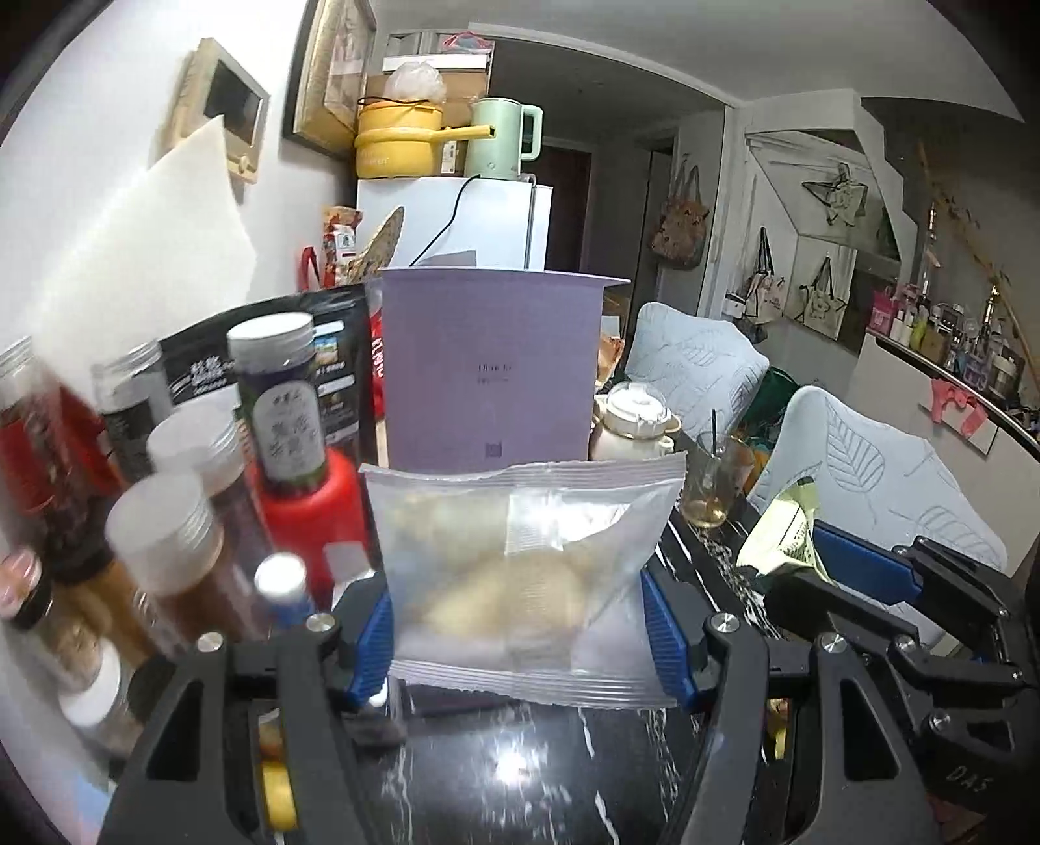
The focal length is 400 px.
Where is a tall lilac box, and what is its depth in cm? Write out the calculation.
Position in the image: (487, 364)
Edge pixels: (385, 370), (595, 370)
Span in pixels = 595 - 385 = 210 px
Actual span ≈ 21.6 cm
Depth = focal length × actual span / span in pixels = 400 × 21.6 / 210 = 41.1 cm
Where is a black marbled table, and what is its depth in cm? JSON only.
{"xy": [520, 767], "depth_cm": 22.6}
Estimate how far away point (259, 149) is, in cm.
36.7
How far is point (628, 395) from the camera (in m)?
0.452
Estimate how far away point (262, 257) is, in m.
0.515
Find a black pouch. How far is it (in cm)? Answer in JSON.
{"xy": [342, 390], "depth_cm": 35.2}
